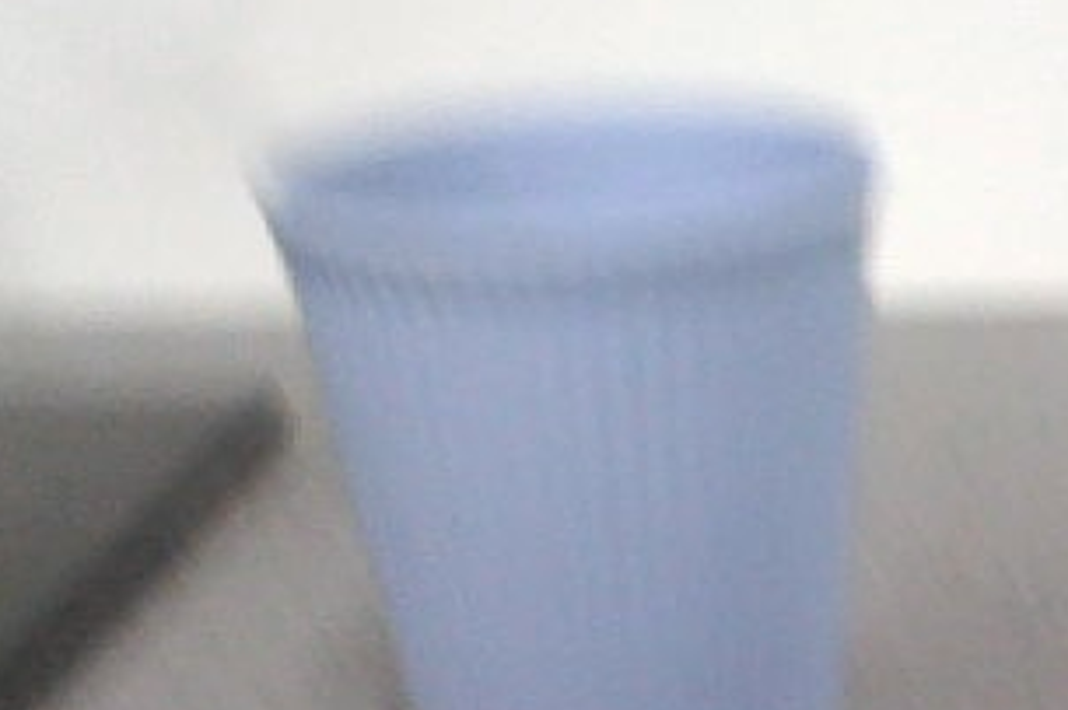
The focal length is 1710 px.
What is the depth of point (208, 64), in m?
0.550
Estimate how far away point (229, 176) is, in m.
0.566
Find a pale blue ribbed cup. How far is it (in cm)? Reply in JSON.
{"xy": [586, 316], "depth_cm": 19.9}
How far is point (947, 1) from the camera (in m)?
0.535
